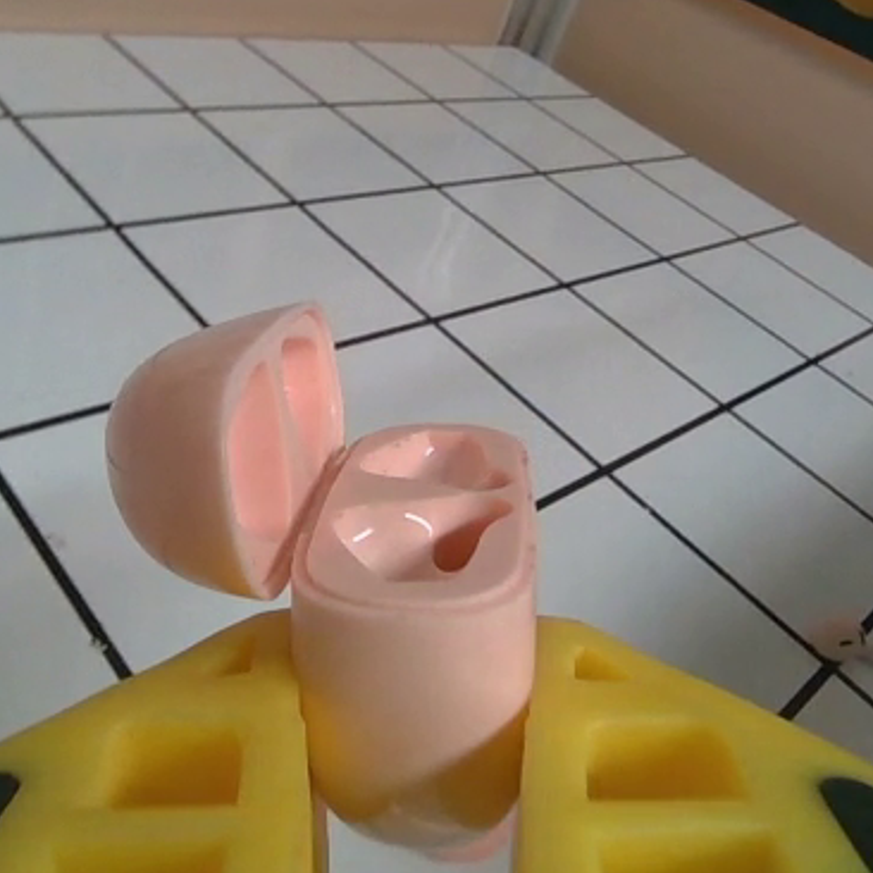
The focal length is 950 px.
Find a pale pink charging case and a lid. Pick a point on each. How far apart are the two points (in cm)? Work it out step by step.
Pale pink charging case: at (401, 535), depth ≈ 8.5 cm
Lid: at (227, 428), depth ≈ 7.4 cm
Difference across the image ≈ 1.8 cm
Depth difference = 8.5 - 7.4 = 1.1 cm
Straight-line distance = √(difference across the image² + depth difference²) = √(1.8² + 1.1²) = 2.1 cm
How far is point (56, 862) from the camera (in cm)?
5.7
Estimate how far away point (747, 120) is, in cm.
76.2
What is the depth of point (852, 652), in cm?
31.6
